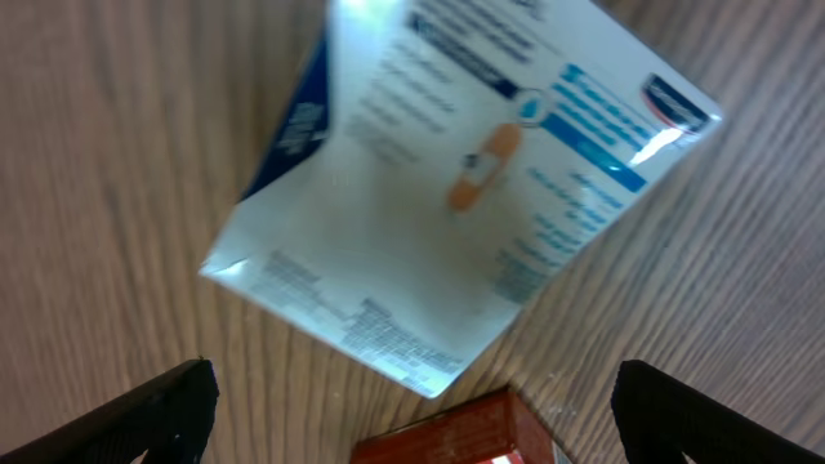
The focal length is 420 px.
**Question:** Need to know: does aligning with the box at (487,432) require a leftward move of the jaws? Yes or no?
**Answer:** no

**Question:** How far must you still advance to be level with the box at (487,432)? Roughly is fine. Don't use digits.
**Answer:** two inches

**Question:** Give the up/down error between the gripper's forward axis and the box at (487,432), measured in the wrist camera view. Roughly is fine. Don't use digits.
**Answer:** down three inches

